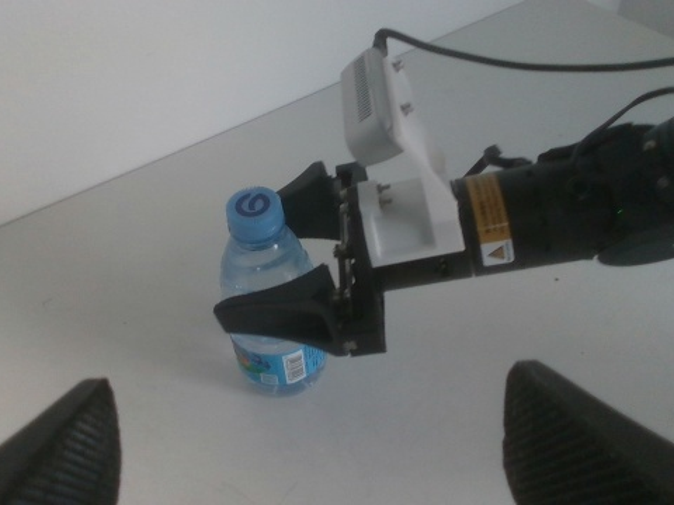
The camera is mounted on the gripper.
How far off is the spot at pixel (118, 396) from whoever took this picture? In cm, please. 45.3 cm
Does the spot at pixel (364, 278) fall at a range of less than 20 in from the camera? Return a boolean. true
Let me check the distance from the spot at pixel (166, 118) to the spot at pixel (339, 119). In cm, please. 17.9 cm
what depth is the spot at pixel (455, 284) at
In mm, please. 512 mm
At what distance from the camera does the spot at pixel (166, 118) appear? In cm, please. 63.2 cm
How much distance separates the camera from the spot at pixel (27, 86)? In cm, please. 52.9 cm
